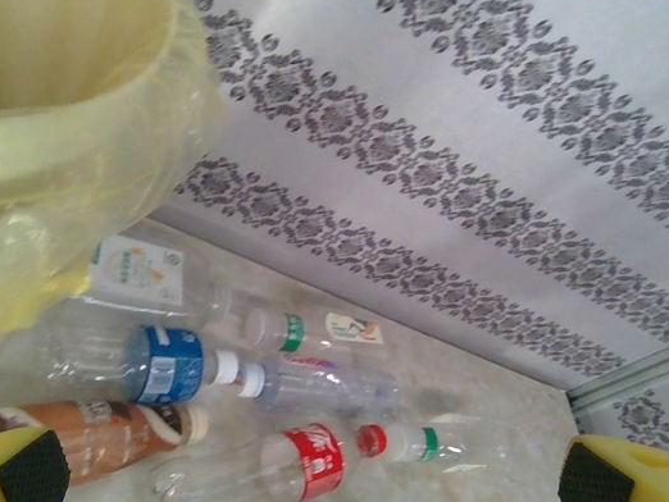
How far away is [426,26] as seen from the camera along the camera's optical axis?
42.1 centimetres

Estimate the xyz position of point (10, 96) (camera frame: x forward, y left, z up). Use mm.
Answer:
(323, 213, 102)

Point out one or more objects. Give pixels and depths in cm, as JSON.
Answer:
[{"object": "red-labelled bottle", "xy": [314, 459], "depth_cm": 41.6}, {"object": "brown bottle", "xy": [87, 429], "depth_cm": 32.5}, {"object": "blue-labelled bottle", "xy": [169, 365], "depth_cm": 38.6}]

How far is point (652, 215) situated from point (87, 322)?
605mm

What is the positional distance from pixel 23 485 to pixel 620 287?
2.489 feet

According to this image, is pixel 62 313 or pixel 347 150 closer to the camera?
pixel 62 313

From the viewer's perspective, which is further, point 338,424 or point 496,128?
point 338,424

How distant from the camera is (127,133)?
0.173 meters

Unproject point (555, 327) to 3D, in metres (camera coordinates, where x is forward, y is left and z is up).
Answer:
(0.765, -0.330, -0.115)

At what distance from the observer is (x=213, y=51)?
16.72 inches

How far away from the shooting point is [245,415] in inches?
18.54

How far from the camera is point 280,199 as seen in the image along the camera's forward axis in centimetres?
55.0

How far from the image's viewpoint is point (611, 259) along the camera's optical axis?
65.2 centimetres

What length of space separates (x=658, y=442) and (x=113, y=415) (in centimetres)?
82.4

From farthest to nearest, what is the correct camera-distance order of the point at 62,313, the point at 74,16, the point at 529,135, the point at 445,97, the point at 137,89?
the point at 529,135 > the point at 445,97 > the point at 62,313 > the point at 74,16 > the point at 137,89

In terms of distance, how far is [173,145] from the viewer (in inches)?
7.54

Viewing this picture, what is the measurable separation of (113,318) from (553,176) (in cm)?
45.5

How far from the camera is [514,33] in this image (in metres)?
0.430
